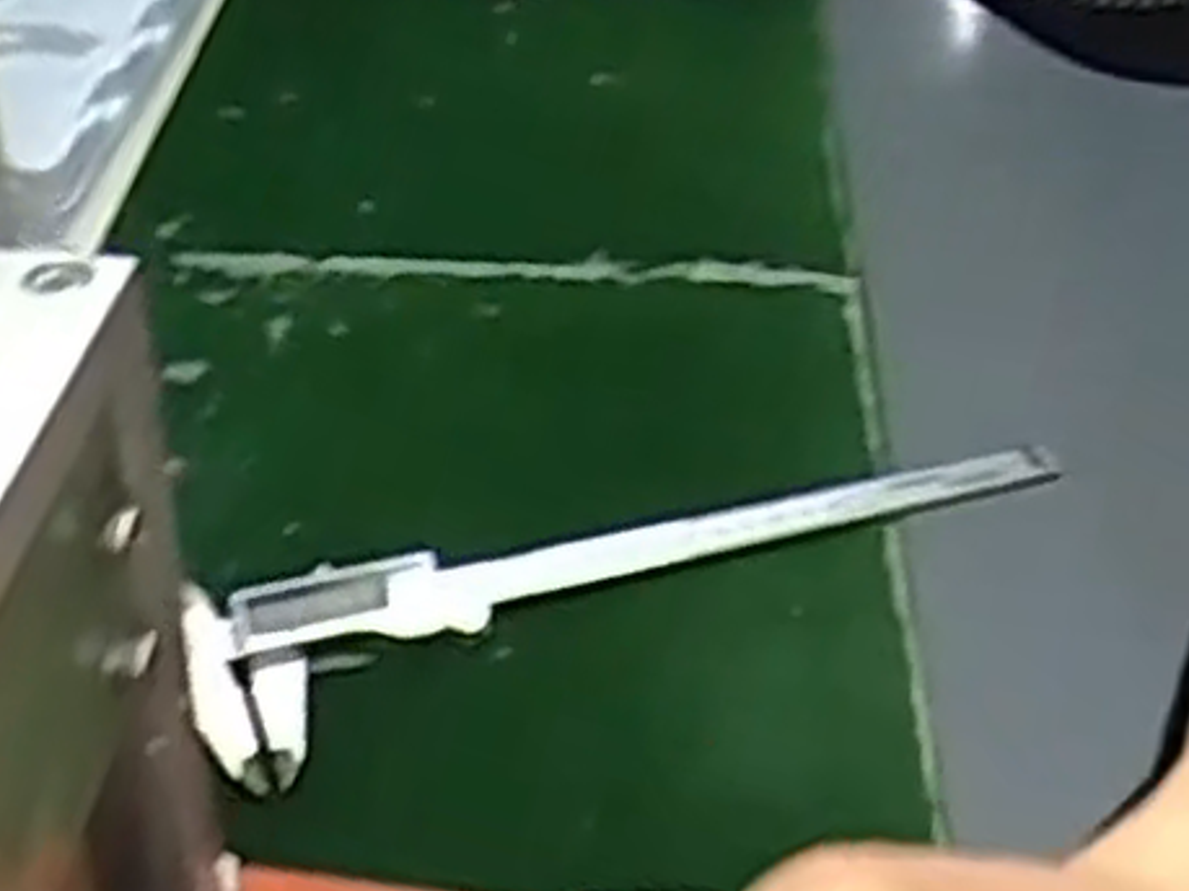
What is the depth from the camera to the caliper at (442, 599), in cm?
54.9
